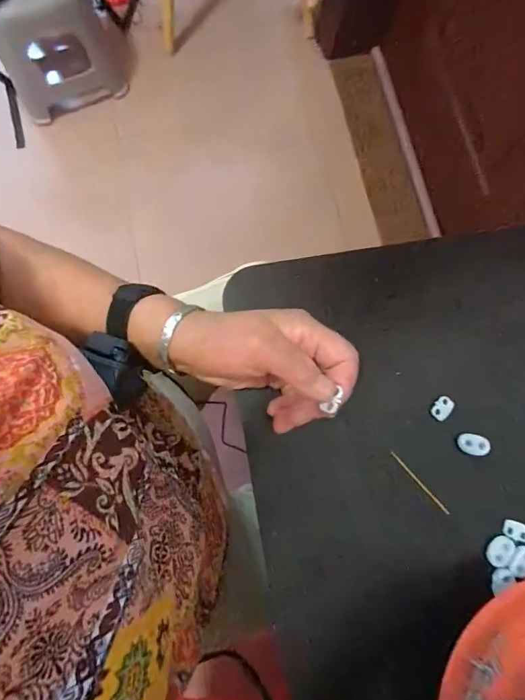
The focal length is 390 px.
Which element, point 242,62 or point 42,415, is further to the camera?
point 242,62

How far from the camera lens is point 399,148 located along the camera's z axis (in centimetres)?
119.1

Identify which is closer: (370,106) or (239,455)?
(239,455)

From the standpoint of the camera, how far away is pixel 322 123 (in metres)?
1.242

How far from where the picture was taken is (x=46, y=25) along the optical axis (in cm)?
95.8

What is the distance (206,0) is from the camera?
1.233 m

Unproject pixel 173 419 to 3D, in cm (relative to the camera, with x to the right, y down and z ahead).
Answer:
(-8.7, 6.6, 37.5)

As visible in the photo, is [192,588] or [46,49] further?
[46,49]

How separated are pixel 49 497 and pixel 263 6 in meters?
1.581

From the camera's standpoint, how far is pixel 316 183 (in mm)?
1312

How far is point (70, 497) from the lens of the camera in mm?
195

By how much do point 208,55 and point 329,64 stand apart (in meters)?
0.401

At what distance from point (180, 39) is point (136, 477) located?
1.480 m

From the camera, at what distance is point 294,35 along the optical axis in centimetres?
121.2

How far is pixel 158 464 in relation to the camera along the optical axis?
305mm

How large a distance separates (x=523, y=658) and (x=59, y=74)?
1609 mm

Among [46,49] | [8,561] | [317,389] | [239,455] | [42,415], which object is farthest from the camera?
[46,49]

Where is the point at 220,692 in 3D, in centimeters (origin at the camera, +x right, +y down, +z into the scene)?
(-6.4, 49.9, 59.4)

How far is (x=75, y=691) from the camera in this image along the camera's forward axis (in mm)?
164

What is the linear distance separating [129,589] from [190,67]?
5.107 feet

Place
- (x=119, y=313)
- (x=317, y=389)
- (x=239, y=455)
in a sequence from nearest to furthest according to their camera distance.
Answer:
(x=317, y=389) < (x=119, y=313) < (x=239, y=455)

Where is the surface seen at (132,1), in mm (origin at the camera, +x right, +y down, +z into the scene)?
(-424, -1125, 1179)

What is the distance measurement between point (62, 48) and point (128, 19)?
246mm
